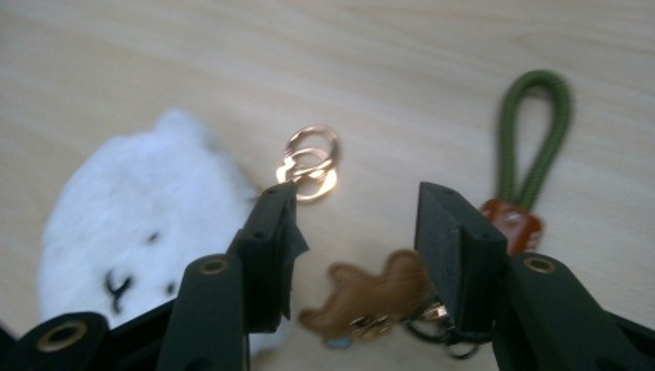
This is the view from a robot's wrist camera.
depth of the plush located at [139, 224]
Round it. The depth at the plush located at [139, 224] is 17 cm.
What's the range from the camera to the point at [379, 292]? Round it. In camera coordinates, the point at [379, 292] has a depth of 14 cm.
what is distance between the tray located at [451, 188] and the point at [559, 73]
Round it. I can't see the tray here.
